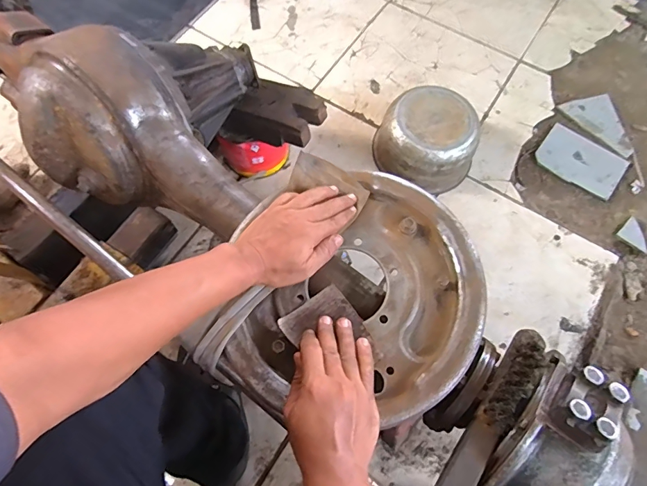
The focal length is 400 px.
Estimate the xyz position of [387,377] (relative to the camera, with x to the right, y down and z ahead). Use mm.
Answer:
(68, 143, 429)

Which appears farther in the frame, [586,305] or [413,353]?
[586,305]

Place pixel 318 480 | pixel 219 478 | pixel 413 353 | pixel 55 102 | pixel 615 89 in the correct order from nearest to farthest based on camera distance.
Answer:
pixel 318 480, pixel 413 353, pixel 55 102, pixel 219 478, pixel 615 89

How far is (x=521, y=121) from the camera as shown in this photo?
992 millimetres

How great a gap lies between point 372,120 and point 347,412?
0.78 metres

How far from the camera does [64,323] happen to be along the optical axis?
28.6 centimetres

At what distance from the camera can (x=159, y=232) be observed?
2.353ft

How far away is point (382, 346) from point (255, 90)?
0.56 m

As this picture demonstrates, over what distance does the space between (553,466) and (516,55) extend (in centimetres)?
102.2

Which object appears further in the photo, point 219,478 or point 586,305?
point 586,305

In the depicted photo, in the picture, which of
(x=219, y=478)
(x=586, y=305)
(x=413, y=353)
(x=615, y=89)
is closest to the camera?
(x=413, y=353)

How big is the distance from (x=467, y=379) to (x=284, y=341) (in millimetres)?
204

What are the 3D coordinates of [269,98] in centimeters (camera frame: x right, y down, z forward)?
(-10.3, -27.3, 76.4)

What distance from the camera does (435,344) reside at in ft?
1.44

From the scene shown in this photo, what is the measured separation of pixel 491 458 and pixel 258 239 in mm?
330

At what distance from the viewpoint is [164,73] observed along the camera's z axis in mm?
554

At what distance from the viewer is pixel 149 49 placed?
557 mm

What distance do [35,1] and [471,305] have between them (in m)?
1.31

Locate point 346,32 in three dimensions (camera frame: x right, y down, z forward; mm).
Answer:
(62, -574, 1099)

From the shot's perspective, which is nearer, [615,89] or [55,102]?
[55,102]

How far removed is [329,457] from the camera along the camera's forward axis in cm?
34.9

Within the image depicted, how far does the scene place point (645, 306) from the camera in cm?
82.4

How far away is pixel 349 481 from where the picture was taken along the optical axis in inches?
13.43
